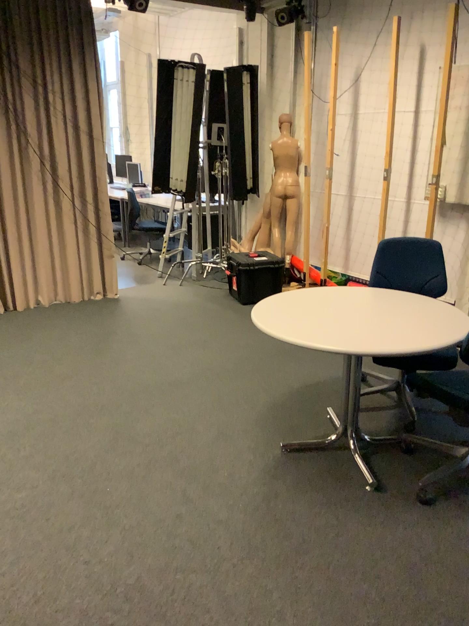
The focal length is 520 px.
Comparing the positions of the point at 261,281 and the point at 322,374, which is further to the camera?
the point at 261,281

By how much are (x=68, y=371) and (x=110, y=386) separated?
391mm

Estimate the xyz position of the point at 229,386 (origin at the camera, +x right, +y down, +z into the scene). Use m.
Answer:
(-0.03, 0.52, 3.34)

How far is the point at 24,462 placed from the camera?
8.27ft

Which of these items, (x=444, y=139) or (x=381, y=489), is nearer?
(x=381, y=489)

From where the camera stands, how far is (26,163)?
14.9ft

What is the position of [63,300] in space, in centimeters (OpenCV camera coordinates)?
(-164, -5, 500)

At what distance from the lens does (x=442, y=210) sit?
4.06 metres

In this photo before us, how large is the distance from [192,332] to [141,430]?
1.50 meters

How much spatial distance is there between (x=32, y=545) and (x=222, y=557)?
74 cm

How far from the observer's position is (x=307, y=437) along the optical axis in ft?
9.12

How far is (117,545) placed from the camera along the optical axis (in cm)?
201

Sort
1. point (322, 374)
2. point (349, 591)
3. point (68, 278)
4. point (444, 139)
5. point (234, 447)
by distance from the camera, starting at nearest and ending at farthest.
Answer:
point (349, 591)
point (234, 447)
point (322, 374)
point (444, 139)
point (68, 278)

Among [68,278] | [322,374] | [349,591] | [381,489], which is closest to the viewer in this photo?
[349,591]

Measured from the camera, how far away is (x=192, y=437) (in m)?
2.76

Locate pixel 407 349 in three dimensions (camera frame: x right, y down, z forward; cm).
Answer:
(68, 17, 201)

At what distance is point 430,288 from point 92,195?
3251mm

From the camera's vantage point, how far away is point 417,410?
9.96 feet

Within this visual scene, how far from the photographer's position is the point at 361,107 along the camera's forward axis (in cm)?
494

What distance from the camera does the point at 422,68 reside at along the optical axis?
4.26m

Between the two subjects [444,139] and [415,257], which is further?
[444,139]

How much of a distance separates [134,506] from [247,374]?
1.44 m

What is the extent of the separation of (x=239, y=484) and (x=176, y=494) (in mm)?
291
